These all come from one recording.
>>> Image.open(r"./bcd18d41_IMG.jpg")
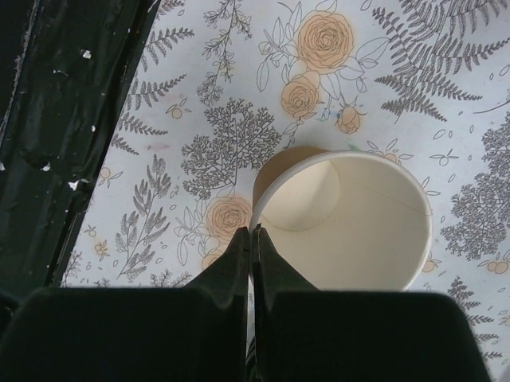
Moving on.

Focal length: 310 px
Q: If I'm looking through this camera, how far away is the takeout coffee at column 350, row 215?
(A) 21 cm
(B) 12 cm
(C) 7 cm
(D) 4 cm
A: A
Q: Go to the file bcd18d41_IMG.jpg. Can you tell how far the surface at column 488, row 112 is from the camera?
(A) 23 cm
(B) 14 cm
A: A
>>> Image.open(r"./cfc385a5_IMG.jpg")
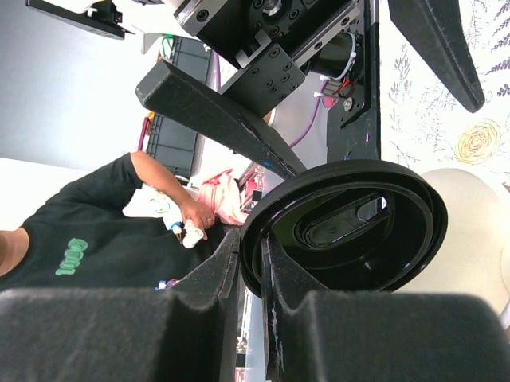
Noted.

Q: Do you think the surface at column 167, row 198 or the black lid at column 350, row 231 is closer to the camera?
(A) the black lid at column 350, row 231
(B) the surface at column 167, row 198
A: A
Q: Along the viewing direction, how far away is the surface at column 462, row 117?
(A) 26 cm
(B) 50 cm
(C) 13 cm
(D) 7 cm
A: A
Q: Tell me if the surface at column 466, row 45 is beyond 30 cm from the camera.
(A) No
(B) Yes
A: A
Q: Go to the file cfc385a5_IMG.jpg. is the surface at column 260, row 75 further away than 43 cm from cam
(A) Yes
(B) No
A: B
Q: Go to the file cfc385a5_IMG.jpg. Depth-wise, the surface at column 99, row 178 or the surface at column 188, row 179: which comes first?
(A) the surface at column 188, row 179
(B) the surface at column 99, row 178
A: B
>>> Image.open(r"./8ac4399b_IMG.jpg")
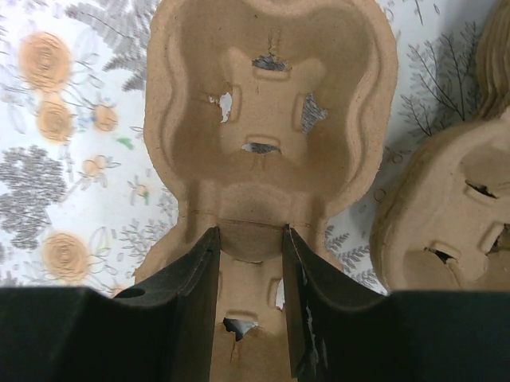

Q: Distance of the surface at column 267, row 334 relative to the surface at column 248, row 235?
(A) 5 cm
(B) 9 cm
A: B
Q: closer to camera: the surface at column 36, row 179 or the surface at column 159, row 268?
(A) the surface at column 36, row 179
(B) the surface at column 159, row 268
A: B
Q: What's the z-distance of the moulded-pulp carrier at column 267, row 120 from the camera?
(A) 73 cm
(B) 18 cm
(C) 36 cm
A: B
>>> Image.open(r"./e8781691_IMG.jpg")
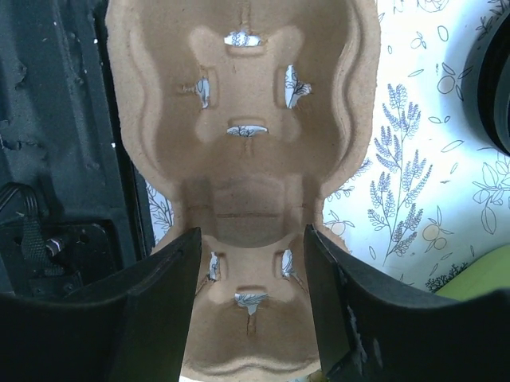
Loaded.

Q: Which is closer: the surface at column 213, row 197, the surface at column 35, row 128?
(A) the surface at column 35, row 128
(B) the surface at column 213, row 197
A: B
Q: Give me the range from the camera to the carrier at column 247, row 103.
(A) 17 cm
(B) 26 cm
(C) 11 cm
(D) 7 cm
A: A
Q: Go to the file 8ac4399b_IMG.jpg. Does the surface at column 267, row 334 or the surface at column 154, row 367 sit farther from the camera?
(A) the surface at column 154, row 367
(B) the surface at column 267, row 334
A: B
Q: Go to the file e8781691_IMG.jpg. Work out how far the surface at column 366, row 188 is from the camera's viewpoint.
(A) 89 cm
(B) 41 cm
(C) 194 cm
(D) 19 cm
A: D
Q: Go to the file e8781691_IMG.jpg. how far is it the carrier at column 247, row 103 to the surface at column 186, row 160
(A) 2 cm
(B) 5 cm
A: B
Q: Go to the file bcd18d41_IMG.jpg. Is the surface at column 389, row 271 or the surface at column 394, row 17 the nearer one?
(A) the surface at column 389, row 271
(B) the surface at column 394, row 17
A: A
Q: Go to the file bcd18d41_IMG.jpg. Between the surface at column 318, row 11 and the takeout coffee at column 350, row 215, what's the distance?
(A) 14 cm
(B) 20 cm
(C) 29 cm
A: A
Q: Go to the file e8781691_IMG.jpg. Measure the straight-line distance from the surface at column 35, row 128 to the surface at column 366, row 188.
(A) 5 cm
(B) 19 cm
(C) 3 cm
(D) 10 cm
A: B
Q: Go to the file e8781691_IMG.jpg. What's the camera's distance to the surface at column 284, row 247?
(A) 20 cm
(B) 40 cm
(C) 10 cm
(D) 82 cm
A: A
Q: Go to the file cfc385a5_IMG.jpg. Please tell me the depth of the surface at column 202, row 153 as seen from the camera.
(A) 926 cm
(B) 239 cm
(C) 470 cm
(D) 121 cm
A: B
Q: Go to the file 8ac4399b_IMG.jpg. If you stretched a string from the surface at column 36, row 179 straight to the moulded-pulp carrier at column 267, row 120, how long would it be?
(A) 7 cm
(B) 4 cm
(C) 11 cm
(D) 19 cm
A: D
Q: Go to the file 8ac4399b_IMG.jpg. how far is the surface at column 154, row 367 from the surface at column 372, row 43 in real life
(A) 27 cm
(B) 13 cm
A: B
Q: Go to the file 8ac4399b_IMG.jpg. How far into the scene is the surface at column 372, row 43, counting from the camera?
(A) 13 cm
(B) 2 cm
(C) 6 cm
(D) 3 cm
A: A
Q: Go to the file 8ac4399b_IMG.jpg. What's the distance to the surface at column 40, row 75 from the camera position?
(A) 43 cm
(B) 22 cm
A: B
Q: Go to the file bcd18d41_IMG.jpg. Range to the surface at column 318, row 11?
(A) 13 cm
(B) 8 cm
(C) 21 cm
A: C
